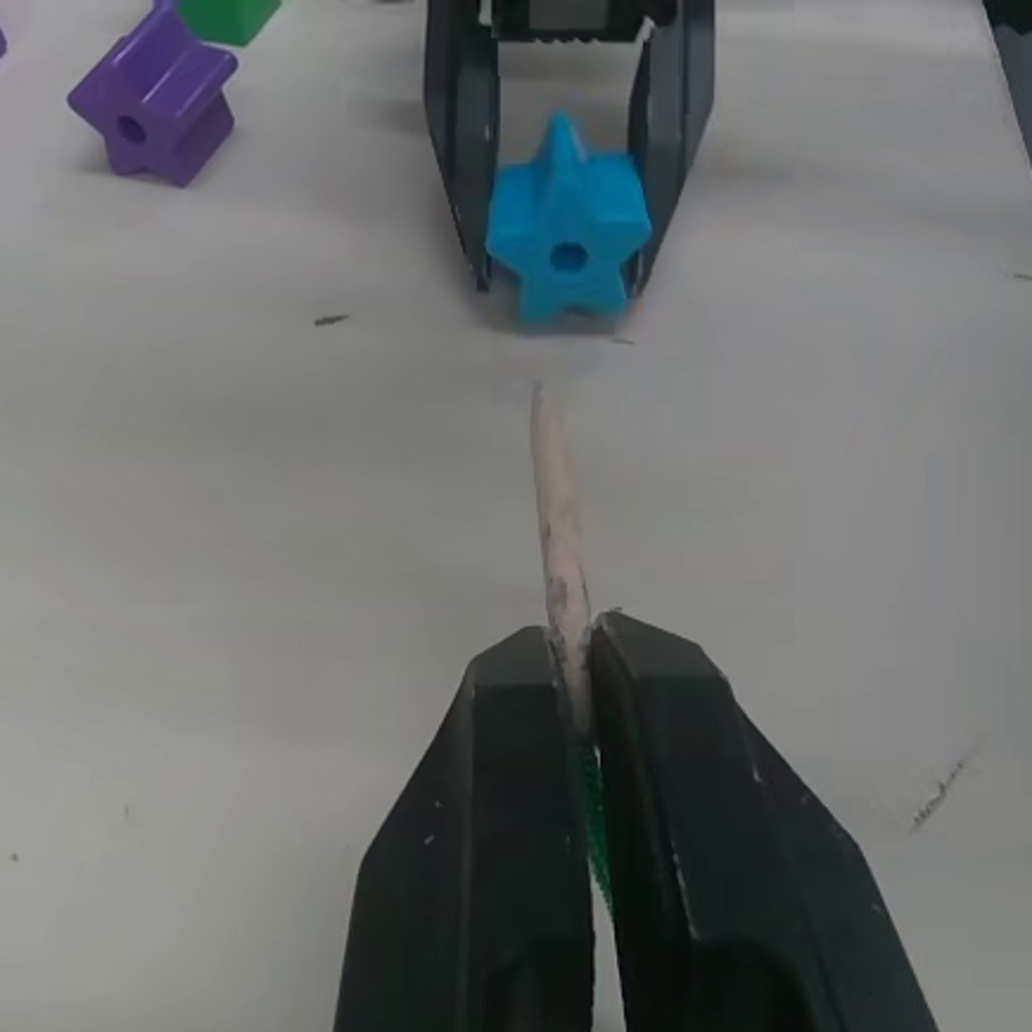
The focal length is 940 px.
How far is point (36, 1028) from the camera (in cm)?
12.8
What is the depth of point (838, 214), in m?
0.22
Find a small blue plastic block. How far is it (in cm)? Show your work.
Location: (568, 212)
Edges: (535, 321), (590, 157)
Apparent span = √((590 − 535)² + (321 − 157)²) = 173 px
Actual span ≈ 3.5 cm
Depth = focal length × actual span / apparent span = 940 × 3.5 / 173 = 19.0 cm
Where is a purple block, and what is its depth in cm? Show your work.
Location: (150, 96)
Edges: (110, 158), (214, 48)
Apparent span = √((214 − 110)² + (158 − 48)²) = 151 px
Actual span ≈ 3.7 cm
Depth = focal length × actual span / apparent span = 940 × 3.7 / 151 = 23.0 cm
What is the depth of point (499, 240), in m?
0.19
